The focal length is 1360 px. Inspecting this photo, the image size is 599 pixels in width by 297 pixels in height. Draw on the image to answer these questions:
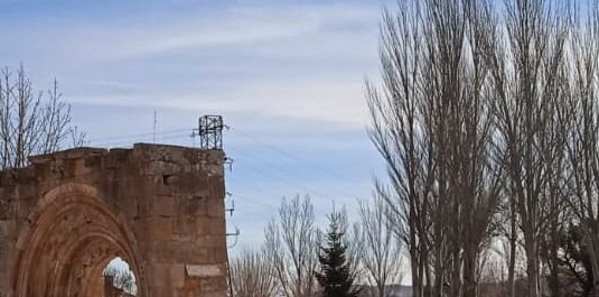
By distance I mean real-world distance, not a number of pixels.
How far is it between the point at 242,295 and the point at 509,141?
28.9 meters

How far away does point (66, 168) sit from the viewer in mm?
18617

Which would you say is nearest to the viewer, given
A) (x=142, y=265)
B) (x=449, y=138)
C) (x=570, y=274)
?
(x=142, y=265)

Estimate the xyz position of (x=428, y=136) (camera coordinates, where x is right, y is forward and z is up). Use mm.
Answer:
(4093, 43343, 393)

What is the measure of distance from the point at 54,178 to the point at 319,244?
42.1m

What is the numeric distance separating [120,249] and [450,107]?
82.6 feet

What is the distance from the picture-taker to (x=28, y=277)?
63.8ft

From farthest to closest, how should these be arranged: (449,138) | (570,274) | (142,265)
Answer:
(570,274) > (449,138) > (142,265)

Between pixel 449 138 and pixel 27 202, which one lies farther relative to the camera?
pixel 449 138

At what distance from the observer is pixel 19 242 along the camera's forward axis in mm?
19352

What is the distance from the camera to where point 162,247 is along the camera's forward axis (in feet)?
57.5

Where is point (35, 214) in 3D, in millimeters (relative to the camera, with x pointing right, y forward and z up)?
(-3717, 19101, -929)

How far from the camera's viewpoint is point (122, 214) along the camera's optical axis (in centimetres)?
1779

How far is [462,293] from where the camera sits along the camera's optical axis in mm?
46614

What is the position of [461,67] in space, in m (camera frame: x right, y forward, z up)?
(5.13, 43.05, 2.55)

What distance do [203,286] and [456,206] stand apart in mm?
26922

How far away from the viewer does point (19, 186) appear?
19467mm

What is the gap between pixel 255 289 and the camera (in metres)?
70.4

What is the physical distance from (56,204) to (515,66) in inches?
1040

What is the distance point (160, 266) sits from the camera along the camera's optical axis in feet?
57.2

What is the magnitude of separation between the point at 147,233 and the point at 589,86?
93.9 ft

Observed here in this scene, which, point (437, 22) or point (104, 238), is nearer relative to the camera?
point (104, 238)

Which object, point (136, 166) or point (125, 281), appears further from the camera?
point (125, 281)
